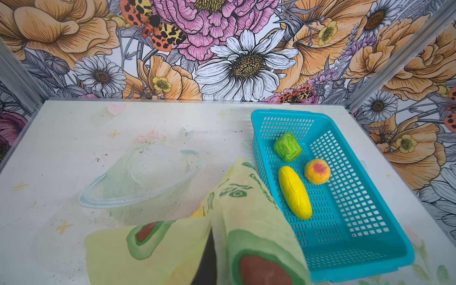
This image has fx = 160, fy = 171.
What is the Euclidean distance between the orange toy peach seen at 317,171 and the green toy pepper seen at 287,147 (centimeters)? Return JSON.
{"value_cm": 9.8}
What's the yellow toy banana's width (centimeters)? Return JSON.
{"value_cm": 5.2}
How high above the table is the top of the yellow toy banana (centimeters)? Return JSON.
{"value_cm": 5.7}
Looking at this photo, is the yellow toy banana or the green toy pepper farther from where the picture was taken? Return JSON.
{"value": "green toy pepper"}
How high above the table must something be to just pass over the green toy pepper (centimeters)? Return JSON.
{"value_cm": 6.7}
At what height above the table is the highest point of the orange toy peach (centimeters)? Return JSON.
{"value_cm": 6.4}
